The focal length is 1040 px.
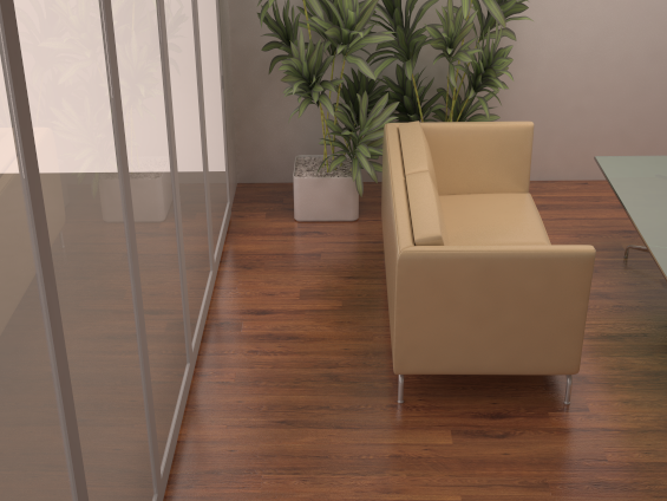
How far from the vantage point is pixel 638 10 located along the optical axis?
277 inches

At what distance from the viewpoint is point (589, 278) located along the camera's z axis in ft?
15.3

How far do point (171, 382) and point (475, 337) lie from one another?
139 cm

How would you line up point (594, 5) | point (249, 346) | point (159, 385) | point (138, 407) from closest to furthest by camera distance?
point (138, 407) < point (159, 385) < point (249, 346) < point (594, 5)

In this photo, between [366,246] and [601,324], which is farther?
[366,246]

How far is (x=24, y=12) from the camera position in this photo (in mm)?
2488

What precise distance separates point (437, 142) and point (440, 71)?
1.17 meters

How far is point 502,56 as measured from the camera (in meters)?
6.50

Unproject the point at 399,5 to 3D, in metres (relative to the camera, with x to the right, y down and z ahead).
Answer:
(0.40, -1.49, 6.53)

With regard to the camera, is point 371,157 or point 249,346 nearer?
point 249,346

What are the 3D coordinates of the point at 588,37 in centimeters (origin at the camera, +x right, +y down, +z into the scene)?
(167, -139, 710)

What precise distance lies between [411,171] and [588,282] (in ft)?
3.86

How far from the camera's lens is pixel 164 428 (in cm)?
436

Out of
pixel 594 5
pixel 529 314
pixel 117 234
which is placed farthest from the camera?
pixel 594 5

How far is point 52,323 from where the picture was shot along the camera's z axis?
104 inches

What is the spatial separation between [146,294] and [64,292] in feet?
3.92

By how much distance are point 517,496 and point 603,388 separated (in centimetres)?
99

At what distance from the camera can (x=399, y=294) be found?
4.71 meters

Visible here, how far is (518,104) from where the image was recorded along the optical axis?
7.30 meters

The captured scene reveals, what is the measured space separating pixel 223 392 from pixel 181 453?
1.70ft

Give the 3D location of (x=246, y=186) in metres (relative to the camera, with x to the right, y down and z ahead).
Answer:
(-0.63, -0.46, 7.49)

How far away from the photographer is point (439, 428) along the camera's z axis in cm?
478

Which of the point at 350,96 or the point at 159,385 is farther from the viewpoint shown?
the point at 350,96
